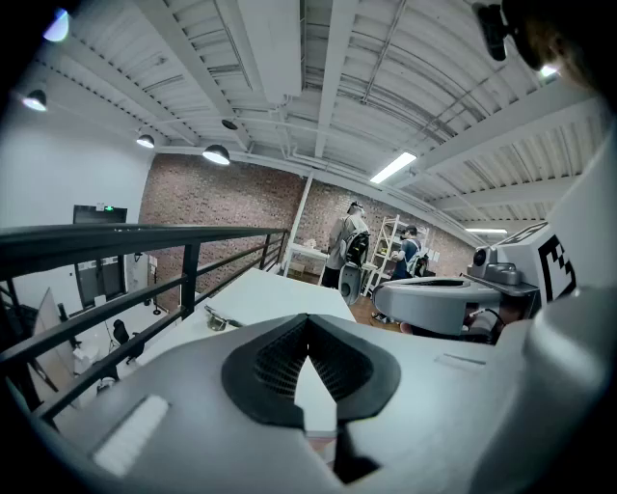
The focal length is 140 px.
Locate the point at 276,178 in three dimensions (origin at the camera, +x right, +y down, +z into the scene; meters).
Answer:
(-0.736, -1.621, 3.370)

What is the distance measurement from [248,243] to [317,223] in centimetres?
178.6

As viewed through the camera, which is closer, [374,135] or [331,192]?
[374,135]

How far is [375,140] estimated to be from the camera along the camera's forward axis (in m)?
2.11

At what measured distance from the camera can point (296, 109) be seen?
74.41 inches

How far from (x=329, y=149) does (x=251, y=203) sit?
7.302 feet

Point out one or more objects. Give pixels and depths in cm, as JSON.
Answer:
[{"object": "clip", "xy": [220, 319], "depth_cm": 34.7}]

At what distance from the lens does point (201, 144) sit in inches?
128.30

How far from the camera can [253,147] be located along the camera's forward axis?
10.608 feet

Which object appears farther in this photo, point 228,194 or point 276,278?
point 228,194

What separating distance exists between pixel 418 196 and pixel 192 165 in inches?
256.57

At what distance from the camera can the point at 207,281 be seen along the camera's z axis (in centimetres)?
351.1

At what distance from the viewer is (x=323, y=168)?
10.074ft

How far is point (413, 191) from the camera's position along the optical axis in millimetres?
3346

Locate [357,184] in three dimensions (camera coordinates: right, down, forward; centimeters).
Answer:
(126.6, -146.9, 336.6)

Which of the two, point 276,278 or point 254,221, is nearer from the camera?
point 276,278

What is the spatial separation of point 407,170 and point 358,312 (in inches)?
105.53

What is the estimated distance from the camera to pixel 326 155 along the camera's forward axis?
10.506 feet
